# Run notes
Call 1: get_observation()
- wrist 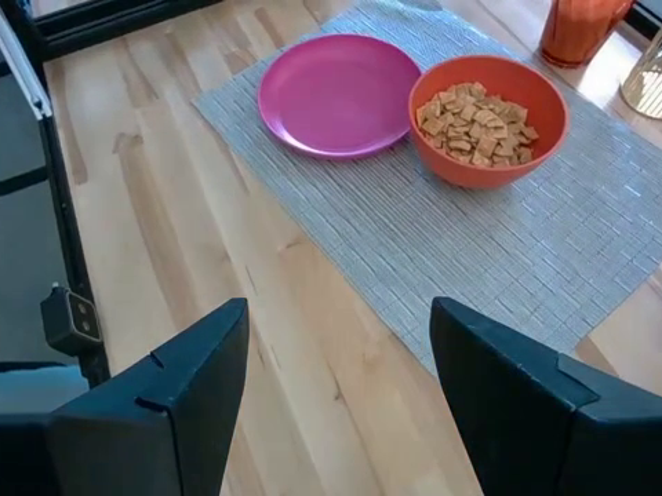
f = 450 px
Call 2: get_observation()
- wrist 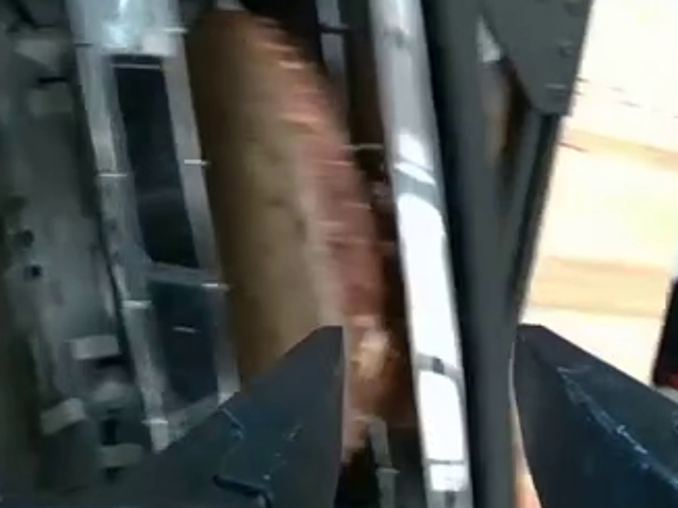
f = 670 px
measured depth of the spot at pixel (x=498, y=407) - 14 centimetres.
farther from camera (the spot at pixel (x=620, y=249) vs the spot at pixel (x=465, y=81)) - The spot at pixel (x=620, y=249).
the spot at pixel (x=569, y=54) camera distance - 32 centimetres.
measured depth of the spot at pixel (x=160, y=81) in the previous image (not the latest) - 57 centimetres.
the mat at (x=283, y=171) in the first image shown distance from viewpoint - 50 centimetres.
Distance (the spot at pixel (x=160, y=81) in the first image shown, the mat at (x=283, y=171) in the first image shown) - 23 centimetres.
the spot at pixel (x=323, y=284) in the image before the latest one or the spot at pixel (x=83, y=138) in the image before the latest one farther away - The spot at pixel (x=83, y=138) in the image before the latest one.
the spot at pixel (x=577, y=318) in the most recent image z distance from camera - 38 centimetres.
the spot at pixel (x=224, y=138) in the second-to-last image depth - 53 centimetres.
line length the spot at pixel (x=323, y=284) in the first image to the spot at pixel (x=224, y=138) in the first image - 22 centimetres.
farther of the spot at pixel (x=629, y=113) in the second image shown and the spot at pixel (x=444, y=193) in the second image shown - The spot at pixel (x=629, y=113) in the second image shown.
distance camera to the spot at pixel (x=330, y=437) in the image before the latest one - 38 centimetres.
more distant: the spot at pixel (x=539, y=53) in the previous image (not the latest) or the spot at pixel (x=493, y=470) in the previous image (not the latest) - The spot at pixel (x=539, y=53) in the previous image (not the latest).
